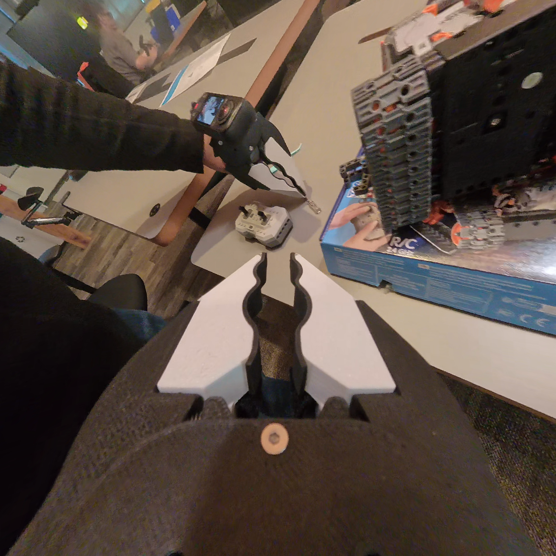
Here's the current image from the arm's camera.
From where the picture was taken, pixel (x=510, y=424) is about 68.2 cm away.
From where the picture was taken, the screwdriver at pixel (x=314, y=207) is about 38.4 cm away.
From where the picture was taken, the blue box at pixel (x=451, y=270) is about 20.3 cm away.
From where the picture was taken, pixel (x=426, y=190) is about 18.1 cm away.
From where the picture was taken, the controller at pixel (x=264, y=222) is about 37.6 cm away.
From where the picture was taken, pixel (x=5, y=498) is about 9.2 cm away.
